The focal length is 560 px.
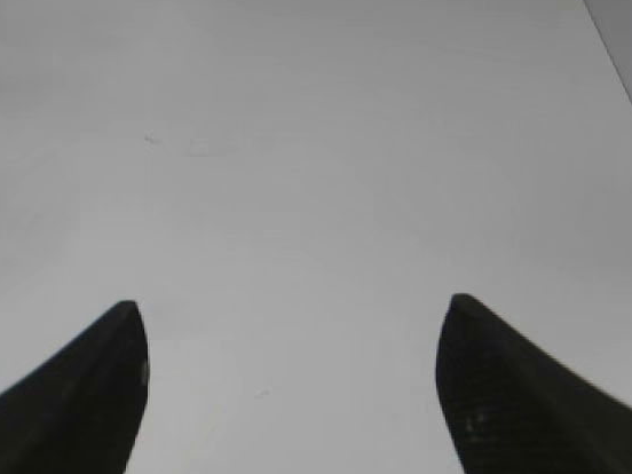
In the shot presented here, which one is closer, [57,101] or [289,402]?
[289,402]

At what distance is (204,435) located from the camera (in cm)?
30.6

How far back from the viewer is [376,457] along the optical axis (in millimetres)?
304

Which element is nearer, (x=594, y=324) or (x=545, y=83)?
(x=594, y=324)

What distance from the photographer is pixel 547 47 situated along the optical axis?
53.5 centimetres

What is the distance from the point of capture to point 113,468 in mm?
100

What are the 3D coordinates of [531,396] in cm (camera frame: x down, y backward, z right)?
(2.3, -8.4, 3.1)

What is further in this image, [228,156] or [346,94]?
[346,94]

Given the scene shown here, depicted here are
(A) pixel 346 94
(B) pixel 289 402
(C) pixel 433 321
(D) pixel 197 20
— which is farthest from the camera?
(D) pixel 197 20

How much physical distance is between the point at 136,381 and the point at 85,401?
25 millimetres

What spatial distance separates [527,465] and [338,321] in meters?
0.268

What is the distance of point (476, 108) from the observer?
47.8 centimetres

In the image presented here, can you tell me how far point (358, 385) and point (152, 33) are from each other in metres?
0.380

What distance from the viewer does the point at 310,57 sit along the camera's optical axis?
20.08 inches

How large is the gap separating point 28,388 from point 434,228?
34.2 cm

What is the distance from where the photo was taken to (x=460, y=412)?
11.1 cm

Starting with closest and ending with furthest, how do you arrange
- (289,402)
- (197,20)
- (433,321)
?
1. (289,402)
2. (433,321)
3. (197,20)

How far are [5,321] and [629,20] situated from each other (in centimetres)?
55.3

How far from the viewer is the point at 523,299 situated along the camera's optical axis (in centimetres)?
36.8

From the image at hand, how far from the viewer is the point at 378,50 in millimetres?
521

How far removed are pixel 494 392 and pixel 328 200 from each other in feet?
1.046

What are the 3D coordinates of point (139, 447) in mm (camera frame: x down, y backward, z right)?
(112, -301, -94)

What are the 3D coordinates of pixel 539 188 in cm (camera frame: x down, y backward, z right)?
(-3.7, -42.6, 16.7)
